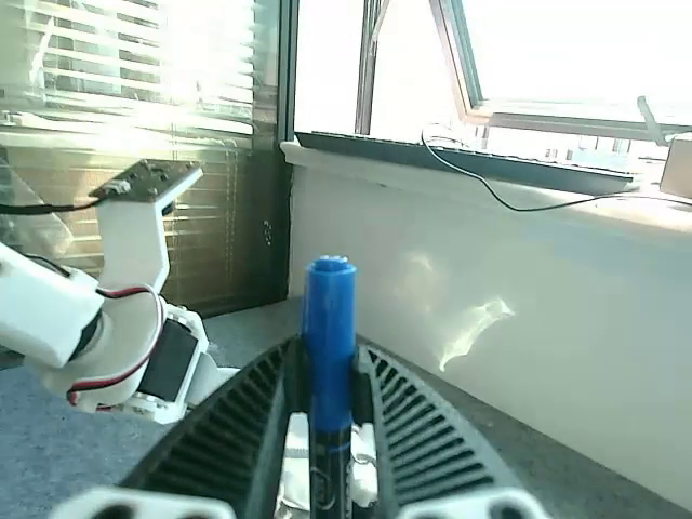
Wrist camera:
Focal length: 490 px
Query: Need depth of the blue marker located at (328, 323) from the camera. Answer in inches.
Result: Approx. 4.7 in.
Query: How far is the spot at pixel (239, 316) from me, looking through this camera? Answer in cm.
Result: Approx. 78.8 cm.
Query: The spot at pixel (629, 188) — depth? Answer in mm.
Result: Approx. 446 mm.
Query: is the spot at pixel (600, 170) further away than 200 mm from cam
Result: Yes.
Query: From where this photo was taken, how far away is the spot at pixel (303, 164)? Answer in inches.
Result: Approx. 30.0 in.
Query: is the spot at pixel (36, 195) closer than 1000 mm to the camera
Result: Yes.
